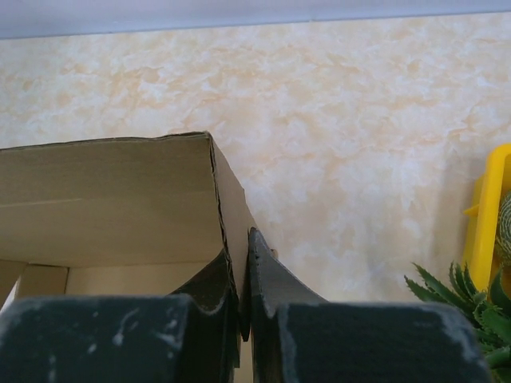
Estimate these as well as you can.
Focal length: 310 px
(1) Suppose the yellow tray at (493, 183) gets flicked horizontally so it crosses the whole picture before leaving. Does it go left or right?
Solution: Left
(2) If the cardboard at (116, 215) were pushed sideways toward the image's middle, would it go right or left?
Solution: Right
